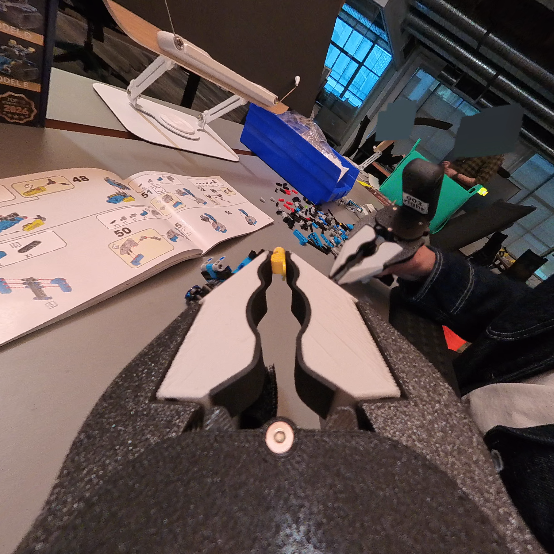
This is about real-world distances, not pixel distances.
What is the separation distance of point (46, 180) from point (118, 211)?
0.188 ft

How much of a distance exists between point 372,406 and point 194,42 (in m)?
0.45

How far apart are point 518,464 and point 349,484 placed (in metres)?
0.25

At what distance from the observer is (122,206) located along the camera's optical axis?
232 mm

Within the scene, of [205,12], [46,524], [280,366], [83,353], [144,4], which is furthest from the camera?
[205,12]

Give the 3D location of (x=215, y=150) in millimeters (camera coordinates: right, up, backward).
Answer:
(-122, 254, -498)

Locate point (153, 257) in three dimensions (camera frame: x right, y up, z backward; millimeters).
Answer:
(-104, 17, -213)

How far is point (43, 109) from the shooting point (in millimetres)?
268

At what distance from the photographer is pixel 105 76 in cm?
192.1

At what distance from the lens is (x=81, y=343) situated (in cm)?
16.2

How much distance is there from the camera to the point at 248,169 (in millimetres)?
534

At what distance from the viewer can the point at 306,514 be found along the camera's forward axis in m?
0.04

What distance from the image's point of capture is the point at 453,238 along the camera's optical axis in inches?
42.16

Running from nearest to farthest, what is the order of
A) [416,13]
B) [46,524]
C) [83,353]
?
[46,524] < [83,353] < [416,13]

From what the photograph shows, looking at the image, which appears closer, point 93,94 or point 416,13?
point 93,94

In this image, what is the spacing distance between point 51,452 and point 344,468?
0.505 feet

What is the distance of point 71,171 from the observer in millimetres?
230

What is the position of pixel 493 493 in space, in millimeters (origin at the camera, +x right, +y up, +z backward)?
(41, -41, -46)

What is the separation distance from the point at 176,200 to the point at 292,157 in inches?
15.03

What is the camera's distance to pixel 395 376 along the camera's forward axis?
0.07 m

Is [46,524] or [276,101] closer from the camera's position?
[46,524]

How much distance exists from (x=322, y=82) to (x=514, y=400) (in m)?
4.24

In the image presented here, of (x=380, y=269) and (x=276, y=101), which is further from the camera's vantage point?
(x=276, y=101)
